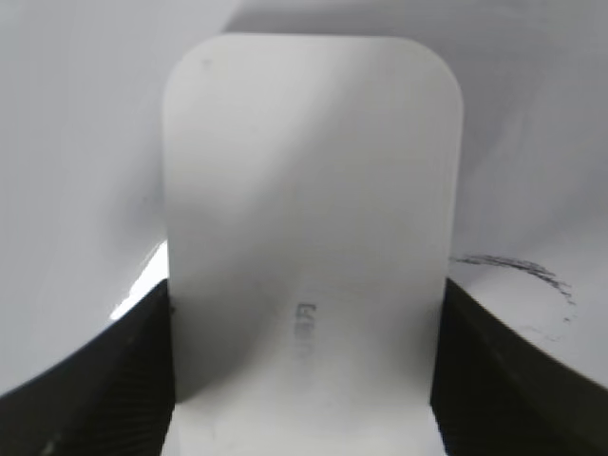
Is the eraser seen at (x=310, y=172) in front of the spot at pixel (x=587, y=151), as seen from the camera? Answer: yes
